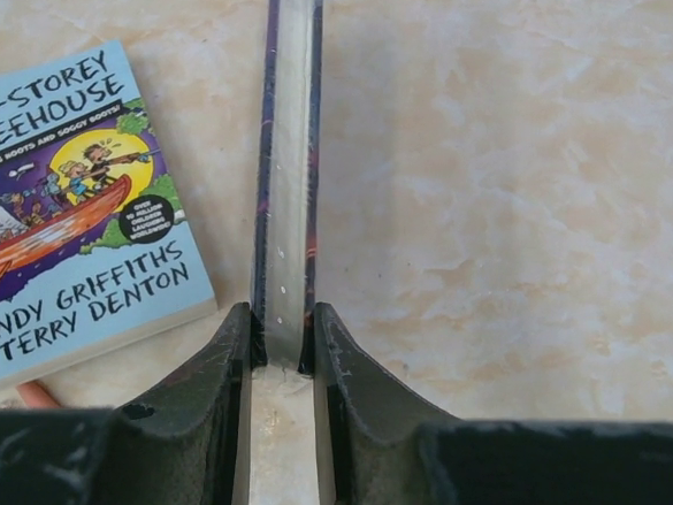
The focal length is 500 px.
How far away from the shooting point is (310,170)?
0.148 metres

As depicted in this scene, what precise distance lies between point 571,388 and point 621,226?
0.099m

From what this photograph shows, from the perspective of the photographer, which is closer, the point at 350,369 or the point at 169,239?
the point at 350,369

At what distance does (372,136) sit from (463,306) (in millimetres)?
120

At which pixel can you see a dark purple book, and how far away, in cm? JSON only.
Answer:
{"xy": [288, 139], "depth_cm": 14.9}

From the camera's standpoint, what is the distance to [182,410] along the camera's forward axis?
0.073 meters

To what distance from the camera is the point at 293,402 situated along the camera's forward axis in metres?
0.270

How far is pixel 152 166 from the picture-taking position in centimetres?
29.0

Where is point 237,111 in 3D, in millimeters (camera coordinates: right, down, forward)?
(-67, -95, 327)

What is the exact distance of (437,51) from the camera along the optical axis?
33.6 centimetres

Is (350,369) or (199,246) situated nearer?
(350,369)

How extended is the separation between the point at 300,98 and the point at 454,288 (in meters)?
0.170

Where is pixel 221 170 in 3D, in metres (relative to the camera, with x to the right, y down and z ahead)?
(-0.074, -0.052, 0.314)

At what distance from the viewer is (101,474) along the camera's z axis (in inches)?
1.46

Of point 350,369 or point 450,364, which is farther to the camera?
point 450,364

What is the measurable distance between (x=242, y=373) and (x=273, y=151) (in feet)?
0.243

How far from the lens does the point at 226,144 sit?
1.049 ft

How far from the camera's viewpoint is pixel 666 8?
339 mm
